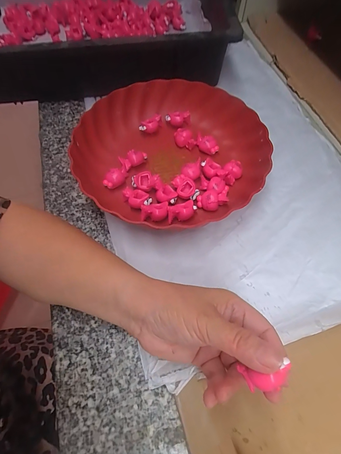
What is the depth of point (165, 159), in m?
0.324
